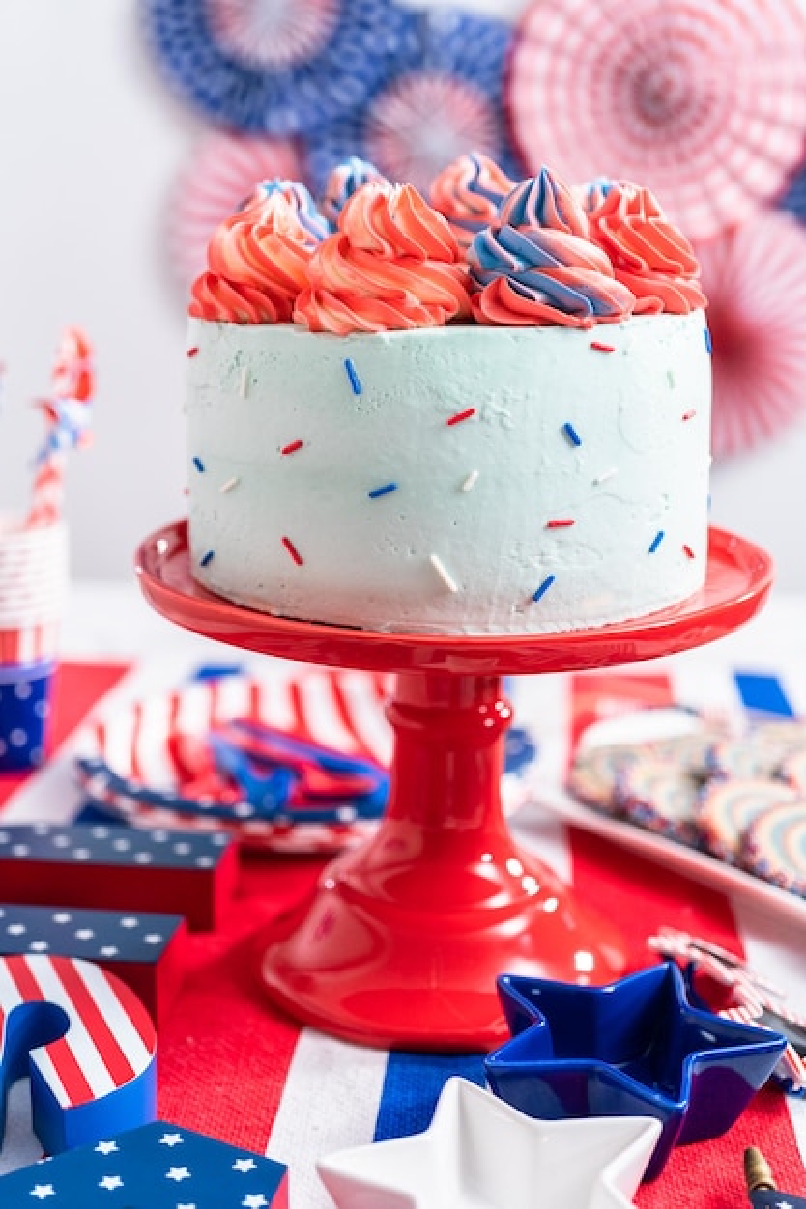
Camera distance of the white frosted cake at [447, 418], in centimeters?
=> 73.9 centimeters
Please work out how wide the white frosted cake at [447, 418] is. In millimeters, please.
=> 177 millimeters
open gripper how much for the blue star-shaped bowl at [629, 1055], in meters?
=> 0.092 meters
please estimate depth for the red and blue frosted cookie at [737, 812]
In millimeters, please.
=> 939 millimeters
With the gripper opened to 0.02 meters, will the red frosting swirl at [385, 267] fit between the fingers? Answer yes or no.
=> No
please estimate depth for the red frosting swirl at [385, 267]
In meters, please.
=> 0.743 meters
